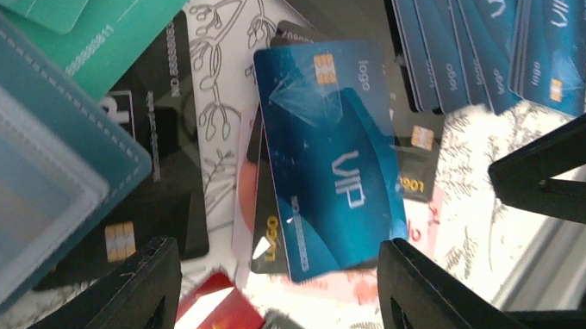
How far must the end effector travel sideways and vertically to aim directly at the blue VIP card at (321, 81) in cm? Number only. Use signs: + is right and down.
[1.5, -2.7]
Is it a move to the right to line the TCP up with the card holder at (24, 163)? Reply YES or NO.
NO
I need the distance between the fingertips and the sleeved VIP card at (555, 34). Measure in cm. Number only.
18.9
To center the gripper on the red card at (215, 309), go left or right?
left
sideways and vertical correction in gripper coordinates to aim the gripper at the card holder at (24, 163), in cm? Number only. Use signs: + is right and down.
[-6.6, -2.3]
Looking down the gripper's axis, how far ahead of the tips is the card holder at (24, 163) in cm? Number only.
0.9
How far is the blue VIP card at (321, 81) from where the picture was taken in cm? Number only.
14.1
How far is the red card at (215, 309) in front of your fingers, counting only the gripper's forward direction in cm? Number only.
1.7
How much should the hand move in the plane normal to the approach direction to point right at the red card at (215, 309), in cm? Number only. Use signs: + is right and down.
[-2.2, 4.0]
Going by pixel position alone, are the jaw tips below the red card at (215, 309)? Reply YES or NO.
NO
